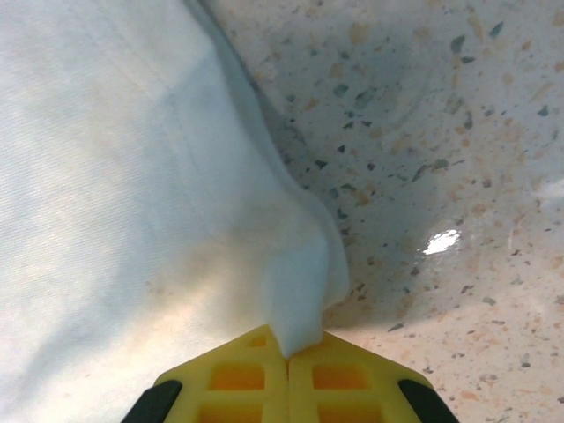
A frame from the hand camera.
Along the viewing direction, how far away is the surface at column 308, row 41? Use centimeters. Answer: Measured from the camera, the surface at column 308, row 41 is 7.1 centimeters away.
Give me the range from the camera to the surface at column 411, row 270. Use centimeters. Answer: Relative to the camera, the surface at column 411, row 270 sits at a depth of 8.7 centimeters.
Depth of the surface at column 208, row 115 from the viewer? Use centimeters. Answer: The estimated depth of the surface at column 208, row 115 from the camera is 7.5 centimeters.
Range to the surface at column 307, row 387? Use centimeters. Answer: The surface at column 307, row 387 has a depth from the camera of 6.1 centimeters.
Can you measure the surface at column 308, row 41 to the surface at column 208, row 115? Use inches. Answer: The surface at column 208, row 115 lies at a distance from the surface at column 308, row 41 of about 1.0 inches.
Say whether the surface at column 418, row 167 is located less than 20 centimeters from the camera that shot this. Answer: Yes.
